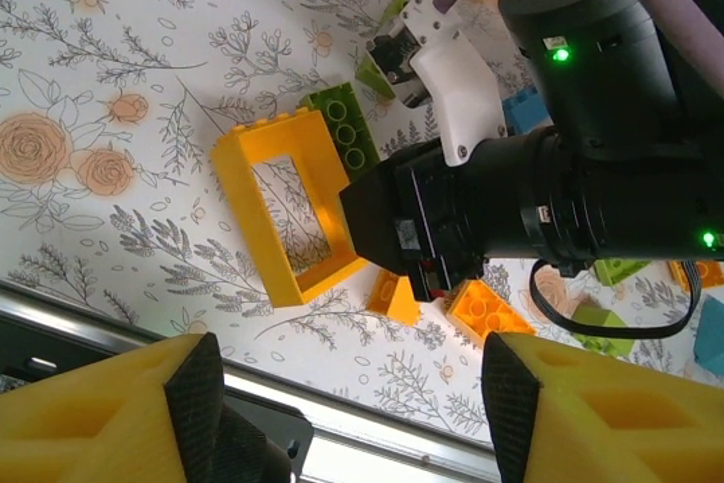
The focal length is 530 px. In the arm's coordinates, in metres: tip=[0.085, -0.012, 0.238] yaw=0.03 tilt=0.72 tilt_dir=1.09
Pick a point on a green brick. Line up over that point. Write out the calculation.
Green brick: at (336, 102)
Going straight down, the gripper lands at: (196, 286)
Error right in the picture ~ 0.079 m
Error up in the picture ~ 0.111 m
Picture right, in the arm's axes = (cos(yaw), sin(yaw)) = (cos(0.03), sin(0.03)) = (1.000, 0.030)
Picture up, in the arm's axes = (-sin(yaw), cos(yaw)) = (-0.030, 1.000)
Move = error right * picture right + error up * picture up = 0.079 * (1.000, 0.030) + 0.111 * (-0.030, 1.000) = (0.076, 0.113) m
Goal = tip + move = (0.085, -0.012) + (0.076, 0.113) = (0.161, 0.101) m
Length of the move = sqrt(0.076**2 + 0.113**2) = 0.136 m
Lined up before moving (within 0.02 m)? 0.136 >= 0.02, so no
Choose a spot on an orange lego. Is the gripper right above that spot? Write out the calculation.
Orange lego: at (477, 312)
Going straight down, the gripper lands at: (196, 286)
Error right in the picture ~ 0.181 m
Error up in the picture ~ -0.023 m
Picture right, in the arm's axes = (cos(yaw), sin(yaw)) = (cos(0.03), sin(0.03)) = (1.000, 0.030)
Picture up, in the arm's axes = (-sin(yaw), cos(yaw)) = (-0.030, 1.000)
Move = error right * picture right + error up * picture up = 0.181 * (1.000, 0.030) + (-0.023) * (-0.030, 1.000) = (0.182, -0.018) m
Goal = tip + move = (0.085, -0.012) + (0.182, -0.018) = (0.267, -0.030) m
Length of the move = sqrt(0.182**2 + (-0.018)**2) = 0.183 m
Lined up (within 0.02 m)? 0.183 >= 0.02, so no
